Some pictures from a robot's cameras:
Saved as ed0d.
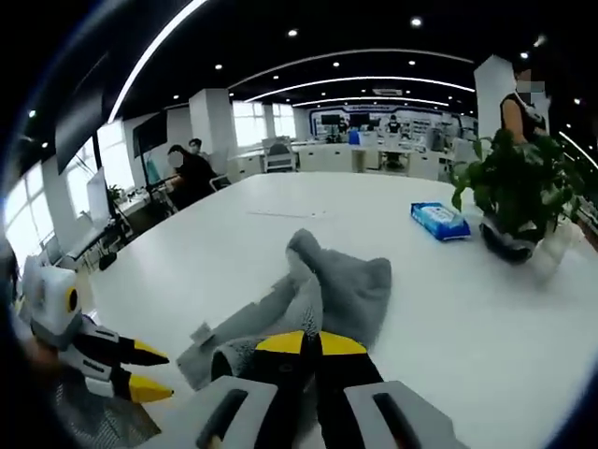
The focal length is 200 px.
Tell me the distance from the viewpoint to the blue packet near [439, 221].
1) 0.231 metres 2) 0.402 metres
2

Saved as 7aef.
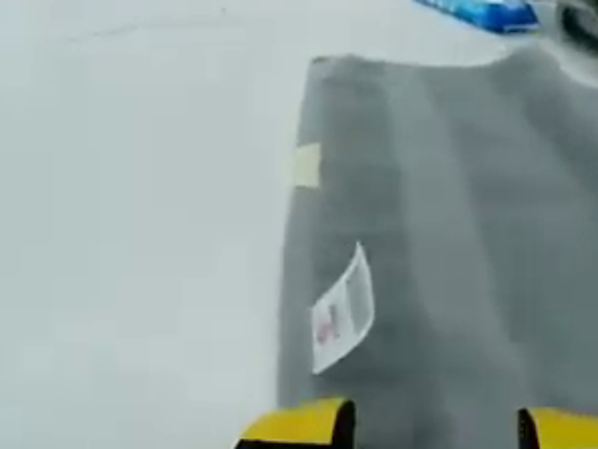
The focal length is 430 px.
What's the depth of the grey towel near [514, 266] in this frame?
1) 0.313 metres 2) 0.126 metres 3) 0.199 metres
3

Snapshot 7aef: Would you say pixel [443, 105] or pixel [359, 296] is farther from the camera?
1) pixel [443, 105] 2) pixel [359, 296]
1

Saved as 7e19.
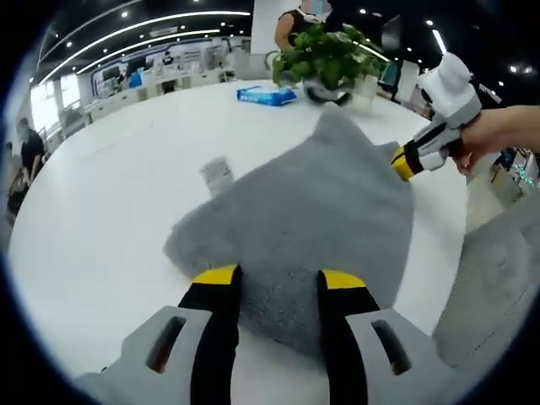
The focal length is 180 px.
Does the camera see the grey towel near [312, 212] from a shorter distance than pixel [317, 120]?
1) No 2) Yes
2

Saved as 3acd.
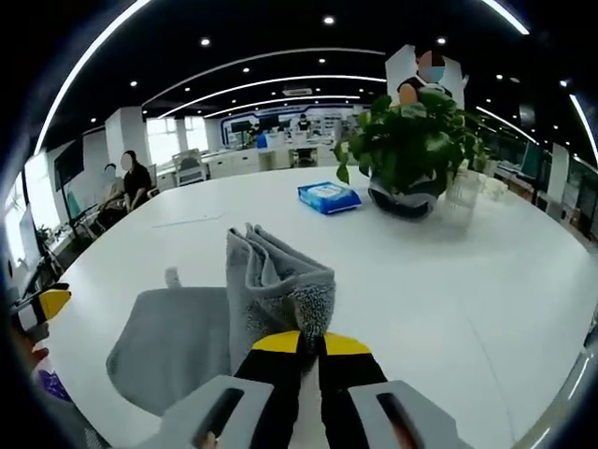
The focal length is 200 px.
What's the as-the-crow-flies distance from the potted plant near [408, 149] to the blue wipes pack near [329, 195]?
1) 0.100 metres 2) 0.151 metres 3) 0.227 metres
3

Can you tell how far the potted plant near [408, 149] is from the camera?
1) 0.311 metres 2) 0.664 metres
1

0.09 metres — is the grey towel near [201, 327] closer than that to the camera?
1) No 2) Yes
1

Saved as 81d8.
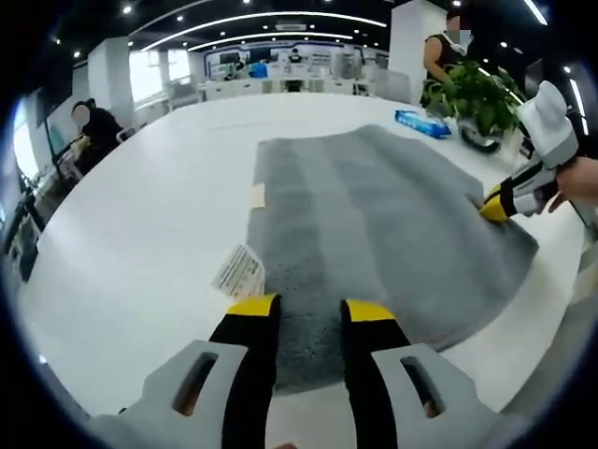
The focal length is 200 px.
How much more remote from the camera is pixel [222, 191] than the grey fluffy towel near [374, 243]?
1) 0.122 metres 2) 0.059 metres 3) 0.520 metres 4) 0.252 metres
2

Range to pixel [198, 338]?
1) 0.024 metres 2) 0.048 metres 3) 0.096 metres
3

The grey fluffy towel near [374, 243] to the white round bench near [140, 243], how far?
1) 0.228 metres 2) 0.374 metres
1

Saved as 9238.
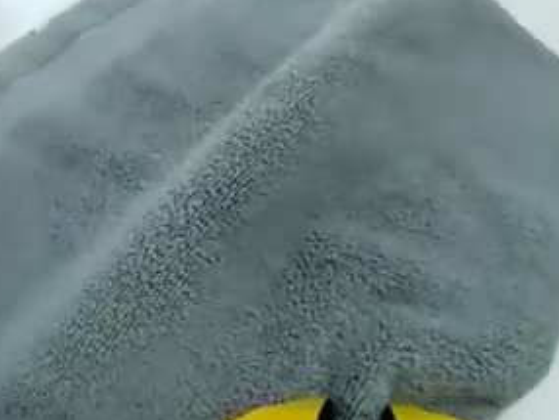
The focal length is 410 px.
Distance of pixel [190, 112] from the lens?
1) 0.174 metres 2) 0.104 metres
1

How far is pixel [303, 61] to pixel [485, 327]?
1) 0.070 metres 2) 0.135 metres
2

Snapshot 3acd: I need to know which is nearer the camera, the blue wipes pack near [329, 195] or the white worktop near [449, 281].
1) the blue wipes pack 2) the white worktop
2

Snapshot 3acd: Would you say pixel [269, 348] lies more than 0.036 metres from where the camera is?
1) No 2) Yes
2

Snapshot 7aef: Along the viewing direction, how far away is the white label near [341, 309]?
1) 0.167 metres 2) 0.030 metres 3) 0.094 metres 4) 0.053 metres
1

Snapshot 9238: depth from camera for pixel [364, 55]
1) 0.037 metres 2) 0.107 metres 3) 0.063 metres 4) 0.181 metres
4

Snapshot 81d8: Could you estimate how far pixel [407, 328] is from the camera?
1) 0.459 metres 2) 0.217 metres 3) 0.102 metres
3

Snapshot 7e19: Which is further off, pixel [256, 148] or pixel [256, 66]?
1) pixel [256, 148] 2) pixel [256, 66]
2

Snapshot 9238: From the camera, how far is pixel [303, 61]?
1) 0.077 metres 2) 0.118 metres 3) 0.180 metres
3

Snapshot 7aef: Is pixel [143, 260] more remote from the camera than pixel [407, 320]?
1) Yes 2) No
1

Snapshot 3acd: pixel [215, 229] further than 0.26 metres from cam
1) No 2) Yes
2

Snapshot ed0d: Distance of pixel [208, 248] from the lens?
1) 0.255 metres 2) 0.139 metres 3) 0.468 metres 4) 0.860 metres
3

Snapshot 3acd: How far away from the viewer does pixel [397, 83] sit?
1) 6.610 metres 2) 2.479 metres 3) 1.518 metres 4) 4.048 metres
2

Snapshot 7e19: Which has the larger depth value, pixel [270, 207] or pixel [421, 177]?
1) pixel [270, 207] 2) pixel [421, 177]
2

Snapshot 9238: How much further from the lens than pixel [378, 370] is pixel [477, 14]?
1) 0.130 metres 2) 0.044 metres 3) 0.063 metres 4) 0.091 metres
4

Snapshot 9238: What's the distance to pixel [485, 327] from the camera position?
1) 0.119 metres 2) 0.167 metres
1

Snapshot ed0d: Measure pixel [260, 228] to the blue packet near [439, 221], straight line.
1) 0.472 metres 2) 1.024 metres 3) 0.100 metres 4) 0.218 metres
1

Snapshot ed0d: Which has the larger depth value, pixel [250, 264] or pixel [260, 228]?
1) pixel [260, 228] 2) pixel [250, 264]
1

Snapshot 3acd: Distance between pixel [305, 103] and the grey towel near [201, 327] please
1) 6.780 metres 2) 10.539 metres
1

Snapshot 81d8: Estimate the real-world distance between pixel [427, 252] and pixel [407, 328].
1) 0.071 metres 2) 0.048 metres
1

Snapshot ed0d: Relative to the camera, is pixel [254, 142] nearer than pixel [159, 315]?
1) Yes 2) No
2

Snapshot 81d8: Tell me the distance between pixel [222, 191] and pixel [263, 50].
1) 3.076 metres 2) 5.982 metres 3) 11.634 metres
2

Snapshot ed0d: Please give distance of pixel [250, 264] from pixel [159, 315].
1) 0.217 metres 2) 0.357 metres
1

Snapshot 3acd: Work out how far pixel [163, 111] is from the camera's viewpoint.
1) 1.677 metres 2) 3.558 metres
2

